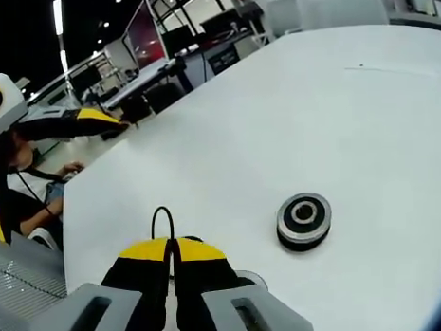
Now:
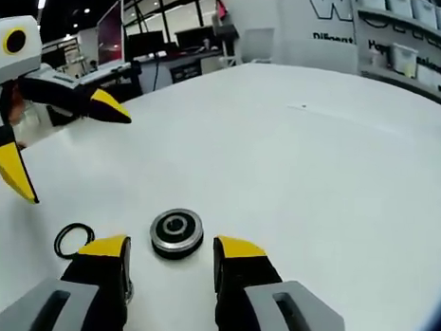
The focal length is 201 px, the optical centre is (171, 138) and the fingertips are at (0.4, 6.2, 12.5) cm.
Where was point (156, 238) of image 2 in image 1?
[285, 230]
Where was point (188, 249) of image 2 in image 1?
[319, 238]
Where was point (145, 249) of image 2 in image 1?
[271, 243]
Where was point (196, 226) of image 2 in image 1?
[325, 210]
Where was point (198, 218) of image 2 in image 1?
[324, 201]
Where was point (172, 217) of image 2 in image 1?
[299, 204]
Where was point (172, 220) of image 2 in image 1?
[299, 207]
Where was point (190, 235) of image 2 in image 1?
[321, 222]
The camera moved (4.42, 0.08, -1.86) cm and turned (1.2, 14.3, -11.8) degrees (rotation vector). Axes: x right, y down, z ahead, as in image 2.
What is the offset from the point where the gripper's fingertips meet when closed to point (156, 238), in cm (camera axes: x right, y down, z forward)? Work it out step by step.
Match in image 1: (285, 230)
Lens distortion: too large to triangulate
Estimated depth ~ 13.9 cm
Right of the camera ~ -1.2 cm
Down from the camera ~ 7.6 cm
From the fingertips = (right, down, depth) - fingertips = (-1.2, 7.6, 13.9) - (0.4, 6.2, 12.5) = (-1.6, 1.4, 1.4) cm
Would closing now pinch that exact spot? maybe
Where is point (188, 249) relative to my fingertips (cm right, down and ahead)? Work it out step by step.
Match in image 1: (319, 238)
Lens distortion: too large to triangulate
Estimated depth ~ 13.2 cm
Right of the camera ~ 1.3 cm
Down from the camera ~ 8.2 cm
From the fingertips = (right, down, depth) - fingertips = (1.3, 8.2, 13.2) - (0.4, 6.2, 12.5) = (0.9, 2.0, 0.7) cm
Would closing now pinch that exact spot? no
